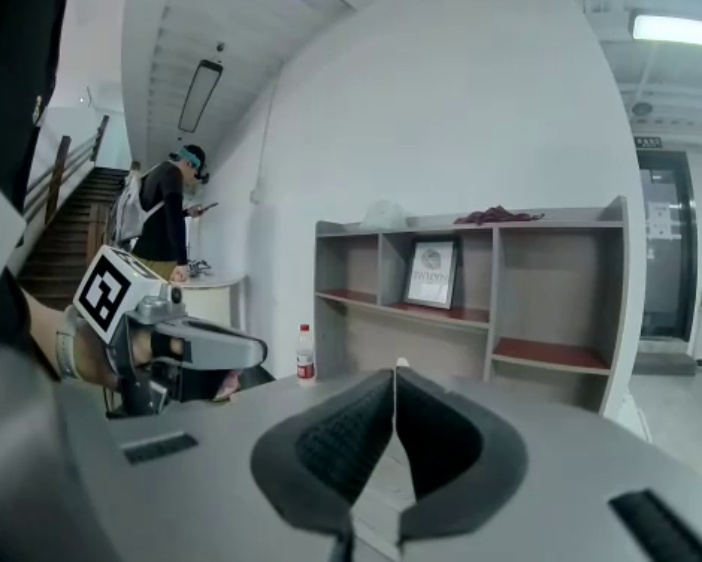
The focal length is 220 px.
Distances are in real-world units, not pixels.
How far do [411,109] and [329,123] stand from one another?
49.2 cm

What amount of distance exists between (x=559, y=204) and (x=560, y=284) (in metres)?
0.19

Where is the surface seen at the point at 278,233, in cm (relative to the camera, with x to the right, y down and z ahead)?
(-43.8, -27.5, 133.0)

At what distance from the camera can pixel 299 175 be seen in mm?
1151

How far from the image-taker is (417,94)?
1.998ft

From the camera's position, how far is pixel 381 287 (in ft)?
2.02

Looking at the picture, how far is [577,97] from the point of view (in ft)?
0.89

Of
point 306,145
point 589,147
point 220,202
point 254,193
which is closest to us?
point 589,147

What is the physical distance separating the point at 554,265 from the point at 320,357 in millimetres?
810

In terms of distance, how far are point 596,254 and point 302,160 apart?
1299 mm

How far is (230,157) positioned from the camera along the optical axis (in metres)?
2.19

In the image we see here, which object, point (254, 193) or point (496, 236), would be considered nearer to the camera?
point (496, 236)

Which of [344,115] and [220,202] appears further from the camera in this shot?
[220,202]

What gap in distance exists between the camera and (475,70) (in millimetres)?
448

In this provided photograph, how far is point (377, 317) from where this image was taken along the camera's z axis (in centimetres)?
78.6

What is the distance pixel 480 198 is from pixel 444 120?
29.0cm

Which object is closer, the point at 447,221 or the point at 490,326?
the point at 490,326

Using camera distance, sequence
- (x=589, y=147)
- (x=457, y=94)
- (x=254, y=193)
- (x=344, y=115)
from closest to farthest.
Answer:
(x=589, y=147)
(x=457, y=94)
(x=344, y=115)
(x=254, y=193)

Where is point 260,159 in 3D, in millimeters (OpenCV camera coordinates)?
(-720, -907, 1565)

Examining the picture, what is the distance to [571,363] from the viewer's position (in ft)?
0.95

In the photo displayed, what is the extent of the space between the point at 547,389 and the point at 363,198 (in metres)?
0.84

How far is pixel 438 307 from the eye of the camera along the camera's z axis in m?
0.56

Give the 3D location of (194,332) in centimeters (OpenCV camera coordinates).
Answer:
(-14.8, 4.9, 19.7)
